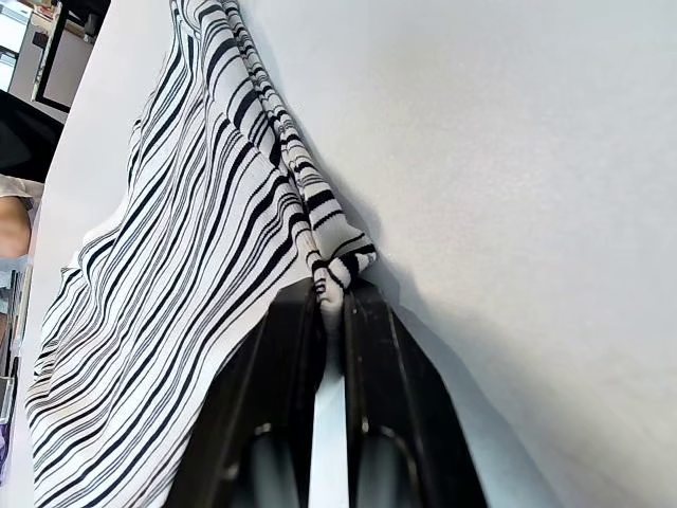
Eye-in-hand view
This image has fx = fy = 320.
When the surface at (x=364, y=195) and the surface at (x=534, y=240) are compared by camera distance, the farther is the surface at (x=364, y=195).
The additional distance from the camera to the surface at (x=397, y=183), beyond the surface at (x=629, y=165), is 0.031m.
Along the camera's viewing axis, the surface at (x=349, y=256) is 0.088m out.
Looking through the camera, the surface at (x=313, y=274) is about 0.093m away.
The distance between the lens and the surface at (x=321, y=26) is 0.133m.
